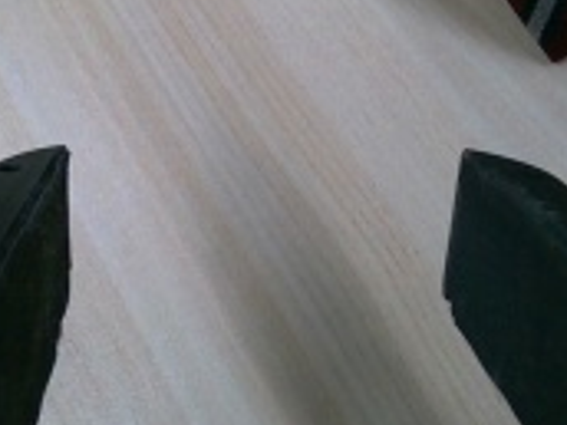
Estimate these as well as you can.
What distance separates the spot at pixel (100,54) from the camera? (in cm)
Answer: 16.2 centimeters.
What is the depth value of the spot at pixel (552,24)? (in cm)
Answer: 14.7 centimeters.
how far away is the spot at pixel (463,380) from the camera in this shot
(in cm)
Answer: 14.7 centimeters.
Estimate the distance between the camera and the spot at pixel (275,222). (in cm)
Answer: 15.4 centimeters.
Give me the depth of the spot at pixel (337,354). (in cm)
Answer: 14.9 centimeters.
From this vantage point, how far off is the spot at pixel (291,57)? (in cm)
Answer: 15.9 centimeters.
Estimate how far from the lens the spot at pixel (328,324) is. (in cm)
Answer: 15.0 centimeters.
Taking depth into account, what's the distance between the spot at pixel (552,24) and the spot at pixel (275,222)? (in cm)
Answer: 6.8 centimeters.
